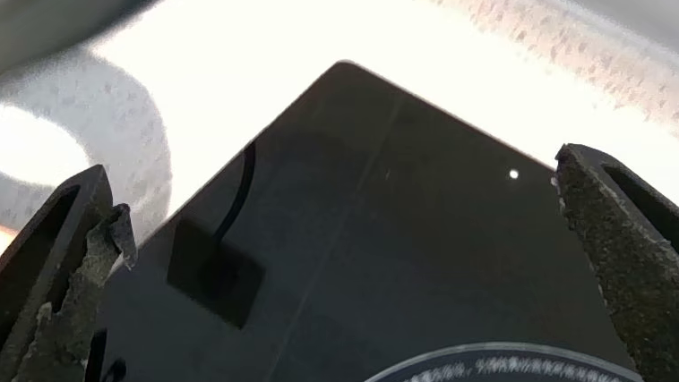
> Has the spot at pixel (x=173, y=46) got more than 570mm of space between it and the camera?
No.
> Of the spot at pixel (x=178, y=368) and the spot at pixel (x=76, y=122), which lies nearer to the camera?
The spot at pixel (x=178, y=368).
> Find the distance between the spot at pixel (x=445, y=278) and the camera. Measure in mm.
190mm.
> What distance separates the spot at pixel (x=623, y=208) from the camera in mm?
99mm.
